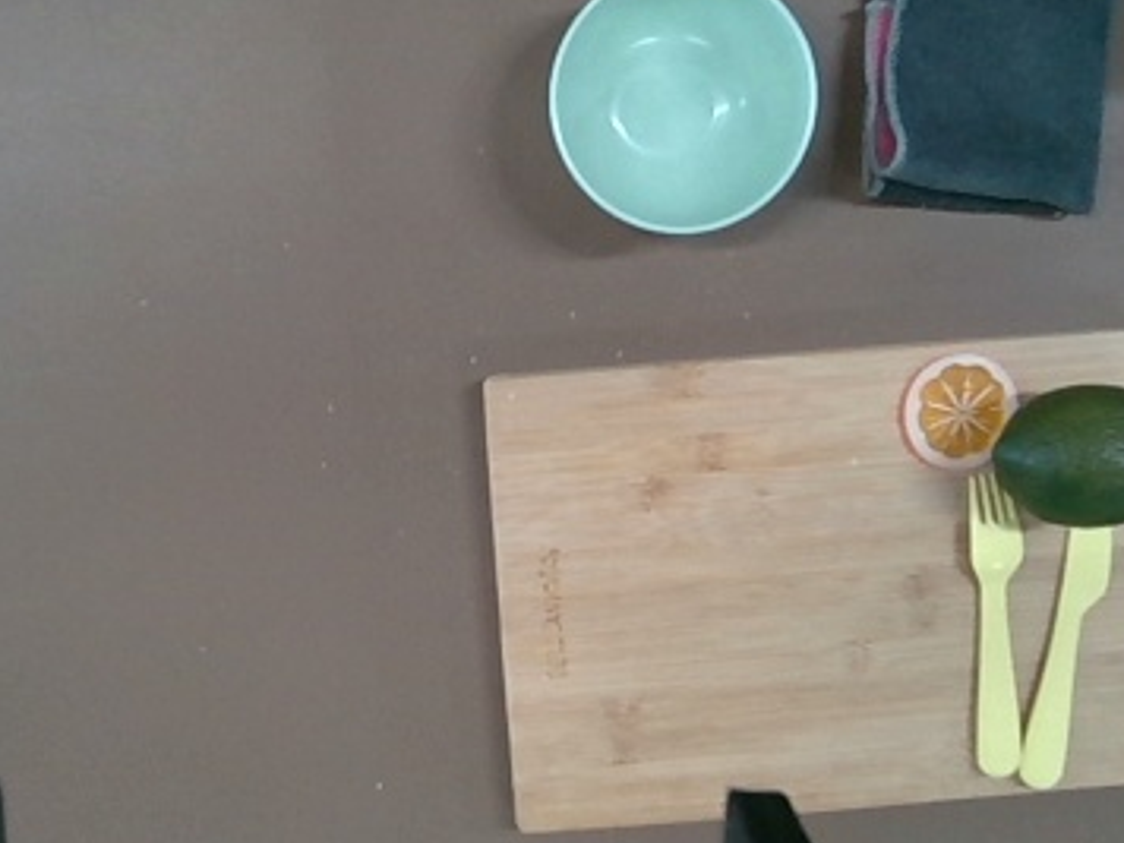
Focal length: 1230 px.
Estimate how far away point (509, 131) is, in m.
0.60
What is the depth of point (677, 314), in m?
0.61
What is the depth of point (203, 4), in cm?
59.6
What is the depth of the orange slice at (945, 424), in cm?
59.5
